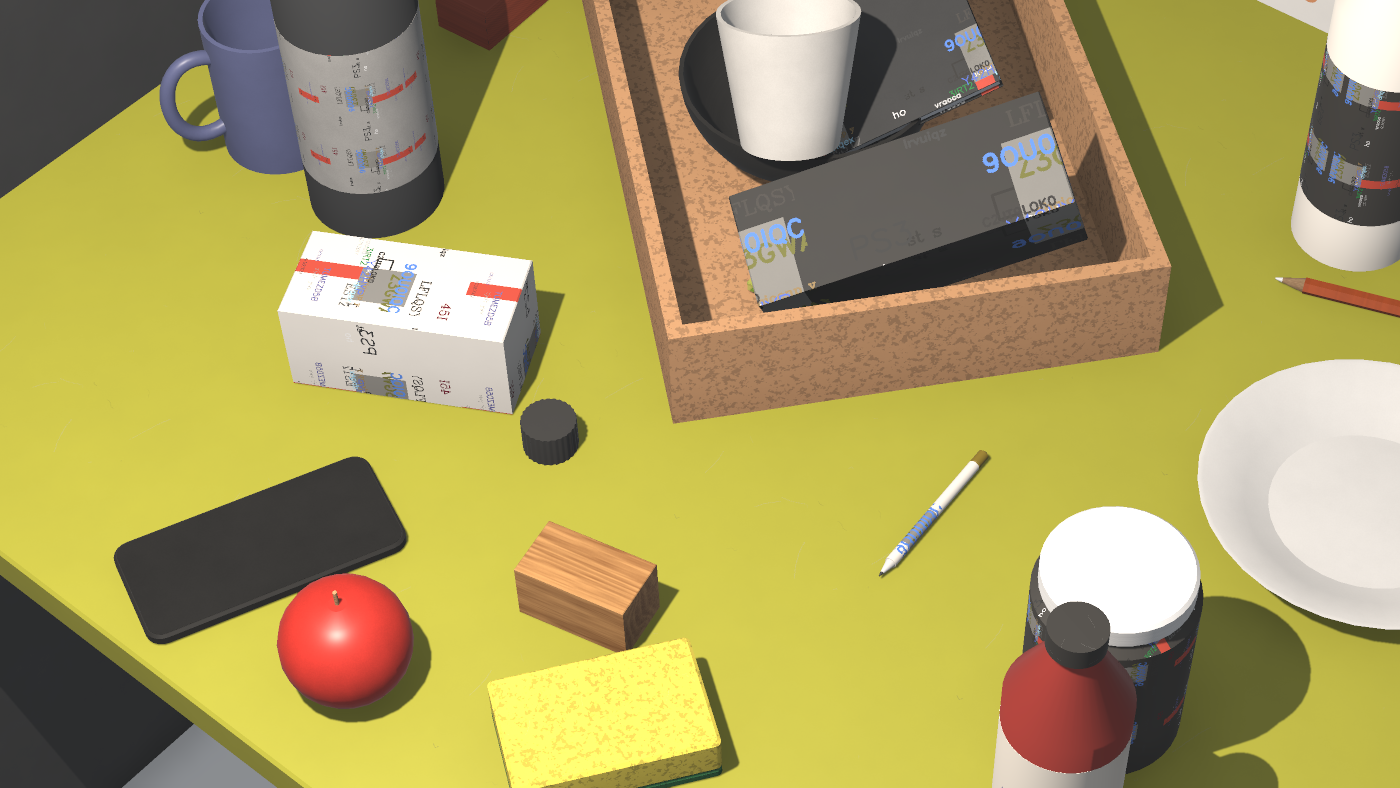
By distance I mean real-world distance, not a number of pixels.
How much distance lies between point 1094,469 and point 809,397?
17.5 centimetres

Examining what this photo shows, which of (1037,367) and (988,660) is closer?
(988,660)

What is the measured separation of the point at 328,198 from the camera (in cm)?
164.6

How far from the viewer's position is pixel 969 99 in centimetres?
162.4

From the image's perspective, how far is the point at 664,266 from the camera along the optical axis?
1.53m

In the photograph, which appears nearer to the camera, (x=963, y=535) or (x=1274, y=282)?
(x=963, y=535)

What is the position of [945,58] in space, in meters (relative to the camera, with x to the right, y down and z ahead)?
(0.154, -0.211, 1.625)

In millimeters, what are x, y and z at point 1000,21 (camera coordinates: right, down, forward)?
(207, -256, 1779)

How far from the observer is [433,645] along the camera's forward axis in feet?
4.76

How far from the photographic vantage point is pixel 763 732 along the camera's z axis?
1.41m

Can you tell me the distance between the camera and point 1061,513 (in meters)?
1.50

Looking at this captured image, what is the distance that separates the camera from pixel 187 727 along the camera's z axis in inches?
89.64

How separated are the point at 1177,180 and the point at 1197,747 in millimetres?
437

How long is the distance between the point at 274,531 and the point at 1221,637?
1.777ft

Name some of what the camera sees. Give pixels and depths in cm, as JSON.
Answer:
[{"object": "pen", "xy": [934, 511], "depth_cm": 149.3}, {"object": "box", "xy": [912, 211], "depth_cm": 151.8}]

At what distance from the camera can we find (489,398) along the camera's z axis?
155.2 centimetres

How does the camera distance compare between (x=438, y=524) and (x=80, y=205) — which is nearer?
(x=438, y=524)

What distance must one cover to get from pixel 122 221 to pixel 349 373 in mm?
224
